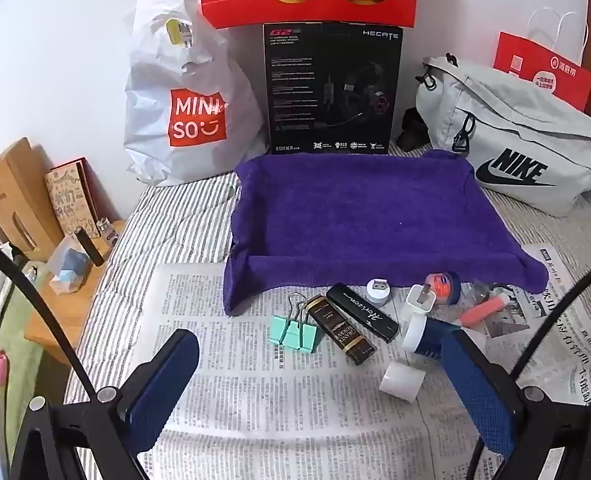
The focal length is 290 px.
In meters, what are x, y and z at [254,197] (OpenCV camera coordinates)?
(-0.054, -0.056, 0.373)

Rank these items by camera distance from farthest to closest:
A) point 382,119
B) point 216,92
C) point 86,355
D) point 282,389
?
point 382,119
point 216,92
point 86,355
point 282,389

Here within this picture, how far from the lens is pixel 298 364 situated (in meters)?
0.243

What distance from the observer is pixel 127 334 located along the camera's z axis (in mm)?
269

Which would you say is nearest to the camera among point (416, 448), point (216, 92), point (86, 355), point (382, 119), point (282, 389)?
point (416, 448)

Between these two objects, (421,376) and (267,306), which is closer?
(421,376)

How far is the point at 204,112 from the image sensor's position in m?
0.357

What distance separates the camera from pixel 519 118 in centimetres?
33.7

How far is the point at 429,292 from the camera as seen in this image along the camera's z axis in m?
0.254

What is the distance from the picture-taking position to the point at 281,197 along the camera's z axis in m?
0.405

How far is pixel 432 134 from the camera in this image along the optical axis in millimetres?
450

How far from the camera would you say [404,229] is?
1.136 feet

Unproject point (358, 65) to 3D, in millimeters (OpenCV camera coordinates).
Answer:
(91, -269, 379)

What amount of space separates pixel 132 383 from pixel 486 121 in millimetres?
497

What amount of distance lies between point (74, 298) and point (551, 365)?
0.836 metres

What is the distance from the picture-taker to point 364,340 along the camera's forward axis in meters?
0.245

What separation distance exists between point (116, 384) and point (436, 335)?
30.9 cm

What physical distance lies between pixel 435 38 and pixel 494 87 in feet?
0.574

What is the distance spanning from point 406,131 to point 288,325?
0.447m

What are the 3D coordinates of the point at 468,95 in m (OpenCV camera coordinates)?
(0.260, -0.227, 0.350)

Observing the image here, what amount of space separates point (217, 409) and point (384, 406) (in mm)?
142

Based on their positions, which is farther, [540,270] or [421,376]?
[540,270]

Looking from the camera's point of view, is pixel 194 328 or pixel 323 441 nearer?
pixel 323 441
